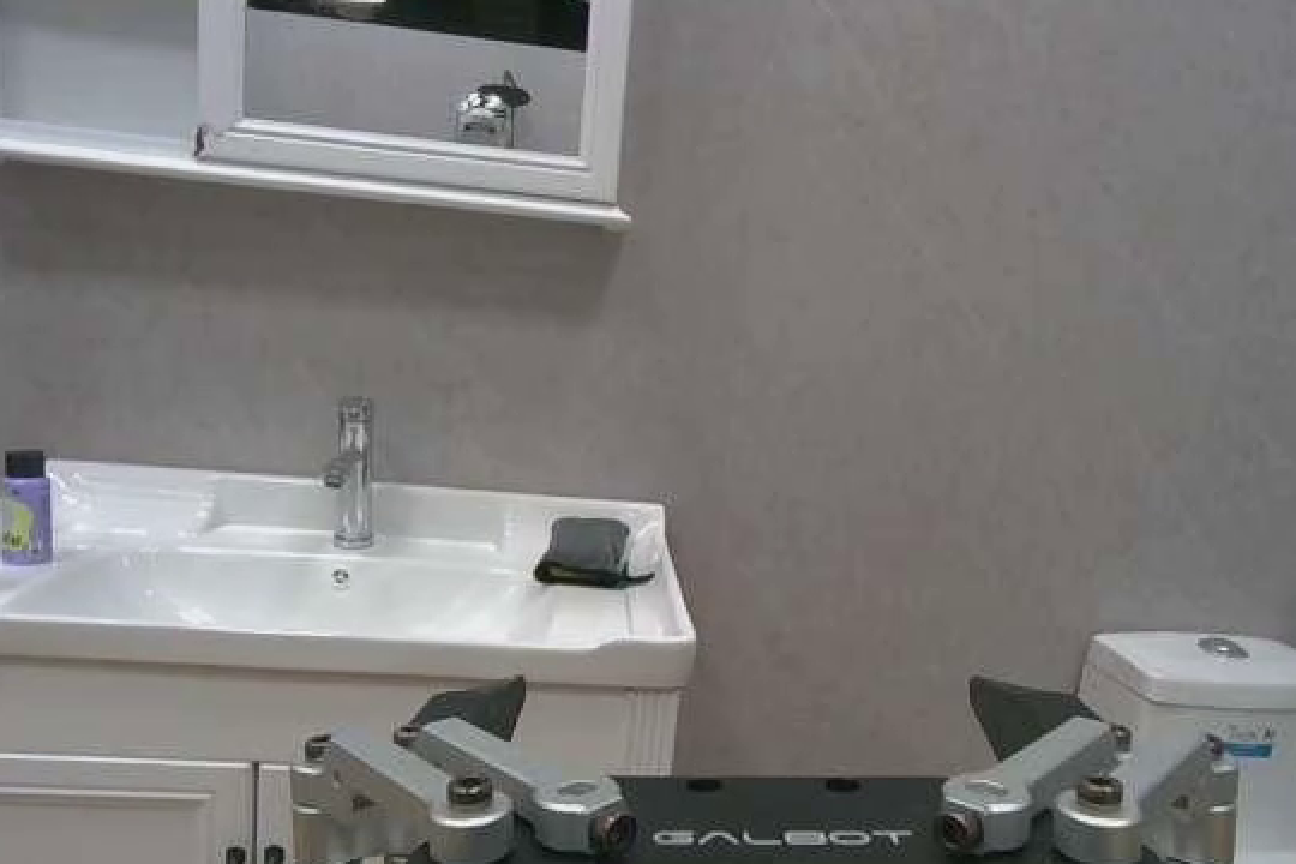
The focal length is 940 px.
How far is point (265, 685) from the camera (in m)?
0.854
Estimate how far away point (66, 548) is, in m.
1.111
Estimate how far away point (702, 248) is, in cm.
129.4
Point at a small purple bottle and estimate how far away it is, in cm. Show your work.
Position in the image: (27, 507)
Opposite edges: (26, 452), (26, 565)
Size in the image = 565 - 452 = 113 px
Real size ≈ 12.3 cm
Distance from the camera = focal length × real size / size in the image = 940 × 12.3 / 113 = 102.3 cm
